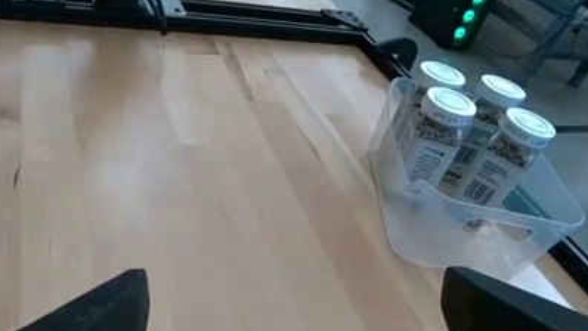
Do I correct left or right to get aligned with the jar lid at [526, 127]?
Right.
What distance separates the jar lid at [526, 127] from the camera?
Approximately 0.408 m.
